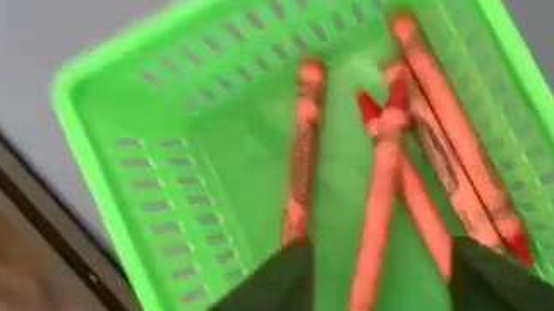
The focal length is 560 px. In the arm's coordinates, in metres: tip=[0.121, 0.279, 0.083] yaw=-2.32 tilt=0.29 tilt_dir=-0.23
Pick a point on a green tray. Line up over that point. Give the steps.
Green tray: pixel (139, 86)
Where the gripper would land: (403, 199)
Offset right in the picture ≈ -0.077 m
Offset up in the picture ≈ 0.036 m
Picture right, in the arm's axes = (cos(yaw), sin(yaw)) = (cos(-2.32), sin(-2.32)) = (-0.681, -0.732)
Picture up, in the arm's axes = (-sin(yaw), cos(yaw)) = (0.732, -0.681)
Move = offset right × picture right + offset up × picture up = -0.077 × (-0.681, -0.732) + 0.036 × (0.732, -0.681) = (0.079, 0.032) m
New position = tip + move = (0.121, 0.279) + (0.079, 0.032) = (0.200, 0.311) m
Length of the move = √(0.079² + 0.032²) = 0.085 m
Lined up already (within 0.02 m)? 0.085 ≥ 0.02, so no
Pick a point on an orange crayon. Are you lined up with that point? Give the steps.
Orange crayon: pixel (367, 250)
Where the gripper would land: (403, 199)
Offset right in the picture ≈ -0.011 m
Offset up in the picture ≈ -0.017 m
Picture right, in the arm's axes = (cos(yaw), sin(yaw)) = (cos(-2.32), sin(-2.32)) = (-0.681, -0.732)
Picture up, in the arm's axes = (-sin(yaw), cos(yaw)) = (0.732, -0.681)
Move = offset right × picture right + offset up × picture up = -0.011 × (-0.681, -0.732) + (-0.017) × (0.732, -0.681) = (-0.005, 0.020) m
New position = tip + move = (0.121, 0.279) + (-0.005, 0.020) = (0.116, 0.299) m
Length of the move = √((-0.005)² + 0.020²) = 0.021 m
Lined up (within 0.02 m)? 0.021 ≥ 0.02, so no
